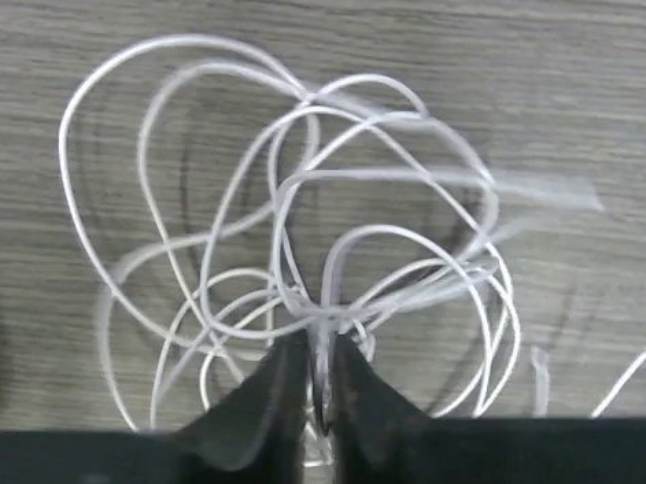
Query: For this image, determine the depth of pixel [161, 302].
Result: Approximately 16.3 centimetres.
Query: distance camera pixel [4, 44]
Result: Approximately 14.5 centimetres.
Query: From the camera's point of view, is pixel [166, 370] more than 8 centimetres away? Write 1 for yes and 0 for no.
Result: 1
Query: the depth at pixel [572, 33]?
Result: Approximately 14.0 centimetres.
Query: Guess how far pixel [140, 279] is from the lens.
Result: Approximately 16.1 centimetres.
